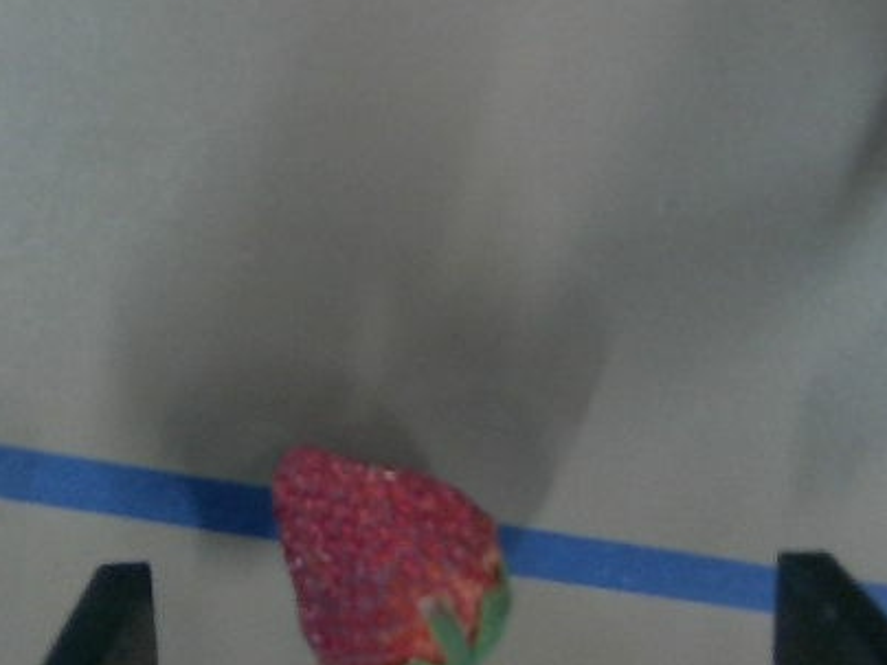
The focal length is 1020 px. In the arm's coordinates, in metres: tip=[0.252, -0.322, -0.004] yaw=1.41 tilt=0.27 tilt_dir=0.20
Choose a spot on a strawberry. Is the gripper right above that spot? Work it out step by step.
Strawberry: pixel (394, 562)
Spot straight below the gripper: (458, 581)
Gap right in the picture: about -0.012 m
Gap up in the picture: about 0.017 m
Picture right, in the arm's axes = (cos(yaw), sin(yaw)) = (cos(1.41), sin(1.41)) = (0.160, 0.987)
Picture up, in the arm's axes = (-sin(yaw), cos(yaw)) = (-0.987, 0.160)
Move = gap right * picture right + gap up * picture up = -0.012 * (0.160, 0.987) + 0.017 * (-0.987, 0.160) = (-0.019, -0.009) m
Goal = tip + move = (0.252, -0.322) + (-0.019, -0.009) = (0.233, -0.331) m
Distance to move = sqrt((-0.019)^2 + (-0.009)^2) = 0.021 m
Lined up (within 0.02 m)? 0.021 >= 0.02, so no
